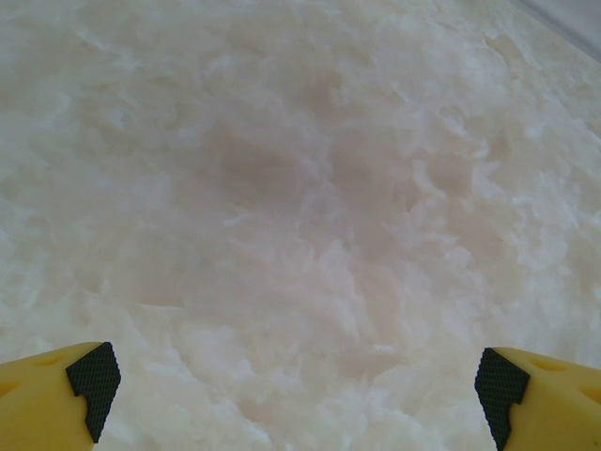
1. How far into the scene is the spot at pixel [573, 307], counting from the camera? A rough figure will do.
27 centimetres.
2. Is it more than 9.2 centimetres from the camera to the spot at pixel [121, 384]? Write 1 for yes and 0 for no.
1
3. Work out how far the spot at pixel [274, 65] is from the camera's viewpoint. A rough figure will do.
25 centimetres.
4. Seen from the camera, which is farther off, the spot at pixel [531, 296] or the spot at pixel [80, 48]?
The spot at pixel [531, 296].
5. How far from the spot at pixel [80, 48] is the spot at pixel [476, 361]? A rough figure will do.
32 centimetres.
